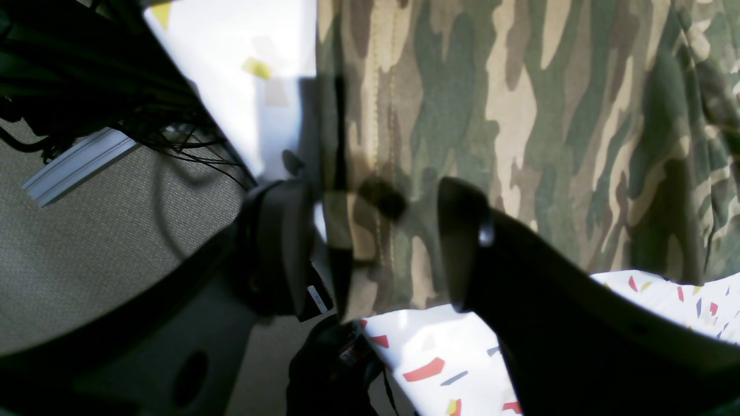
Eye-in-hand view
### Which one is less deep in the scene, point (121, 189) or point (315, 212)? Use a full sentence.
Weighing point (121, 189) against point (315, 212) for camera distance, the nearer is point (315, 212).

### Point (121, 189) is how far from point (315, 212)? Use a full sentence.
The segment joining point (315, 212) and point (121, 189) has a length of 78.1cm.

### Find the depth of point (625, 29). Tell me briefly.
The camera is separated from point (625, 29) by 12.4cm.

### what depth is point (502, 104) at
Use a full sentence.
Relative to the camera, point (502, 104) sits at a depth of 11.8cm.

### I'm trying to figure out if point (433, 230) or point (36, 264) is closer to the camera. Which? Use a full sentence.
When point (433, 230) and point (36, 264) are compared by distance to the camera, the closer is point (433, 230).

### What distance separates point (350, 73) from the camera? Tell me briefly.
The camera is separated from point (350, 73) by 9.6cm.

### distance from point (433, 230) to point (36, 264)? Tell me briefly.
The distance from point (433, 230) to point (36, 264) is 93.9cm.

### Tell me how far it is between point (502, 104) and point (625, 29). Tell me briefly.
The 3D distance between point (502, 104) and point (625, 29) comes to 6.1cm.

